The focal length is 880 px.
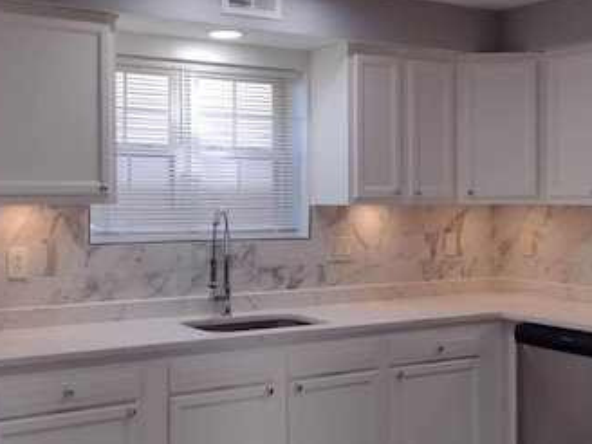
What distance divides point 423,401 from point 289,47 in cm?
169

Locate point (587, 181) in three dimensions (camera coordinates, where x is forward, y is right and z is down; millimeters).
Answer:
(4013, 1307, -183)

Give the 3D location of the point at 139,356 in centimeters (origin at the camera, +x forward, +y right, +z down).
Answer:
(305, -54, 46)

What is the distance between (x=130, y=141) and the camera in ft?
12.3

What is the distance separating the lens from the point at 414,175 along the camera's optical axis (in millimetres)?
4133

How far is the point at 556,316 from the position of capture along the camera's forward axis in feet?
12.5

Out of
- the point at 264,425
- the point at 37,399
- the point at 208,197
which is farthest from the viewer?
the point at 208,197

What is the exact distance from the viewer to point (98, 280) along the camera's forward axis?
3.59 metres

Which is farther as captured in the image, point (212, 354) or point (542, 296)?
point (542, 296)

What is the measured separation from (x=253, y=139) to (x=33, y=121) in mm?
1239

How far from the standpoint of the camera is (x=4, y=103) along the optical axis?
304cm

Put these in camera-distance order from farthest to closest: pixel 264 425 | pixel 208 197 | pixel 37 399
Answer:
1. pixel 208 197
2. pixel 264 425
3. pixel 37 399

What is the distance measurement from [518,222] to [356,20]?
149 cm

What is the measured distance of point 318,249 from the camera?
166 inches

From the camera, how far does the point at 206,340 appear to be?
318 centimetres

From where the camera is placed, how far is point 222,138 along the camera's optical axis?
3995 millimetres

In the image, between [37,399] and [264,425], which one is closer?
[37,399]

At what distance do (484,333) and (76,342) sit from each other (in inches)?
71.6

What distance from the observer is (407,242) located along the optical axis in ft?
14.7

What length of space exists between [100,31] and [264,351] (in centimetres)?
134

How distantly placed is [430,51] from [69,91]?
180cm

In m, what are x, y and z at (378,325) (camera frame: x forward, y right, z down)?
(3.61, 0.33, 0.42)

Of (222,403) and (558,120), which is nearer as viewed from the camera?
(222,403)
